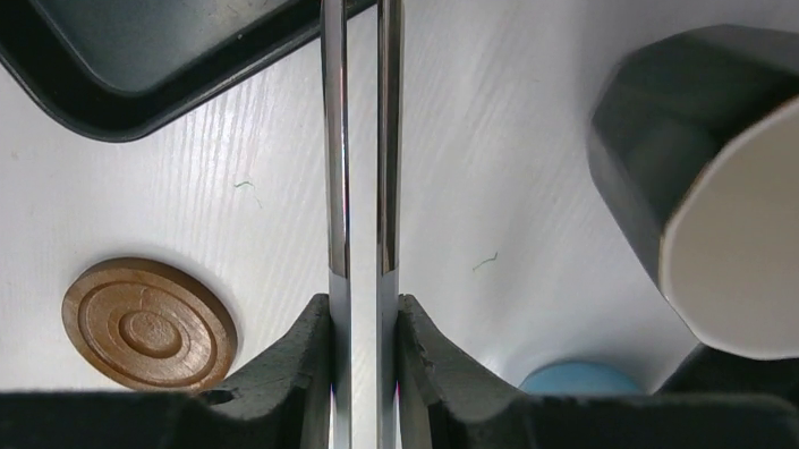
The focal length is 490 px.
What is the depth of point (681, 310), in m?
0.133
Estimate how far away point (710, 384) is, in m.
0.280
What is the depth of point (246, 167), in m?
0.249
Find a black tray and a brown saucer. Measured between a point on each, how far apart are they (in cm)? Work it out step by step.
Black tray: at (120, 47), depth ≈ 22.1 cm
Brown saucer: at (151, 328), depth ≈ 30.8 cm
Offset across the image ≈ 14.4 cm
Depth offset = 30.8 - 22.1 = 8.7 cm
Total distance = √(offset across the image² + depth offset²) = √(14.4² + 8.7²) = 16.8 cm
